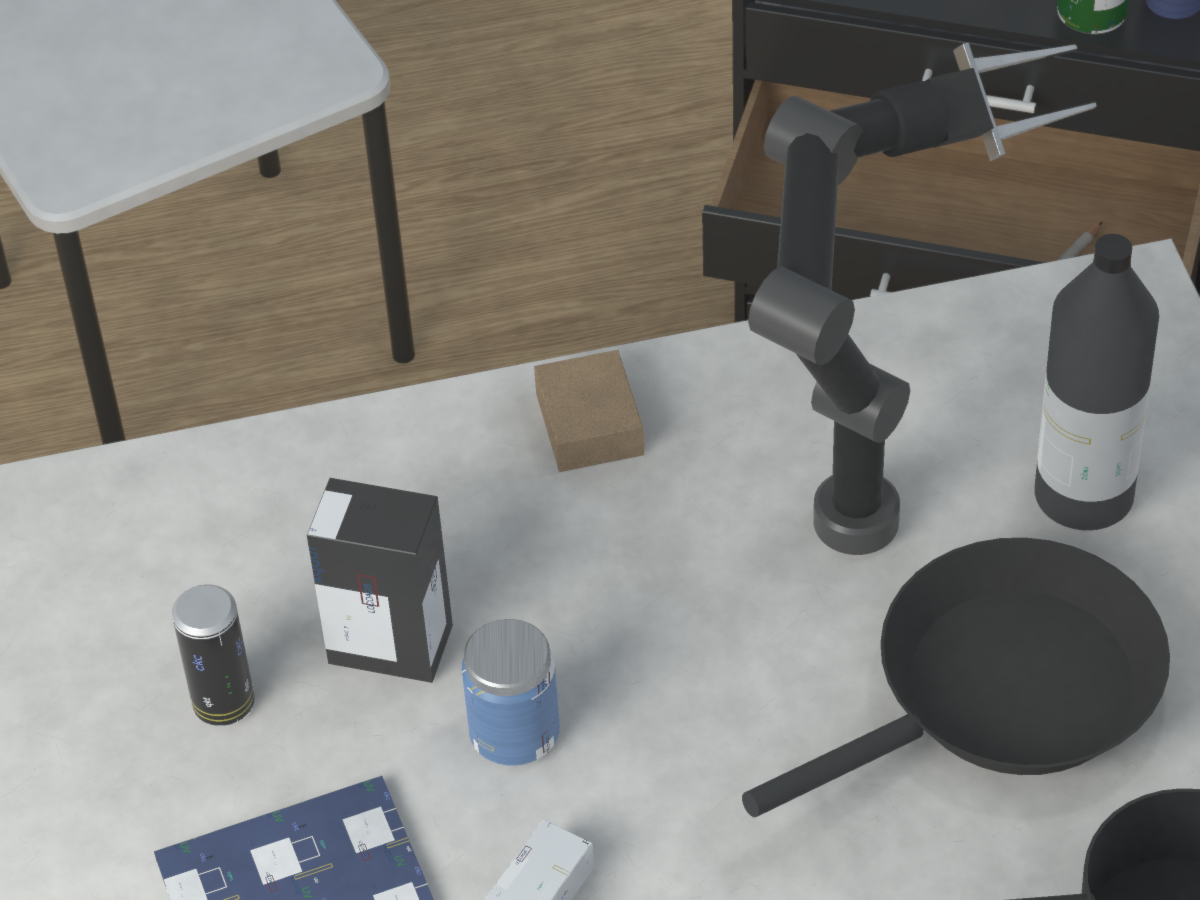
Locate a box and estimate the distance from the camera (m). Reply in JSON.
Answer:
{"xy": [381, 579], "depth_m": 2.654}

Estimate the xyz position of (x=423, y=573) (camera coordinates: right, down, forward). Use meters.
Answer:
(-0.145, 0.101, 2.652)

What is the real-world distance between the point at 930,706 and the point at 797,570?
0.606ft

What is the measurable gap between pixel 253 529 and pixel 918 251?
2.968 feet

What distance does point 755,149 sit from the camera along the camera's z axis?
144.67 inches

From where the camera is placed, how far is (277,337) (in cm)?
401.8

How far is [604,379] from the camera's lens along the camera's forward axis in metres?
2.914

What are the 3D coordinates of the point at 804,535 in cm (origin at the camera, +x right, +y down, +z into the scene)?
(18.0, 7.5, 284.0)

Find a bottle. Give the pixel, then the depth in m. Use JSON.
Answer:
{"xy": [1096, 391], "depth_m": 2.693}

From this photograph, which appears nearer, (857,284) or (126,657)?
(126,657)

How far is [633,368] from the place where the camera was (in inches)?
117.13

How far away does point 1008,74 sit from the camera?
11.427ft

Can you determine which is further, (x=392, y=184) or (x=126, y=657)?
(x=392, y=184)

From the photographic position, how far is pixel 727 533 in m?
2.844

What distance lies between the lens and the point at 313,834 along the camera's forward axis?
8.664 feet

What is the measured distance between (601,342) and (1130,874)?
5.035 ft

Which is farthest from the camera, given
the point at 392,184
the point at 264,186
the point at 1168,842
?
the point at 264,186

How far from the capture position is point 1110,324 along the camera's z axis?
2.646m

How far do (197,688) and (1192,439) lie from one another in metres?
0.913
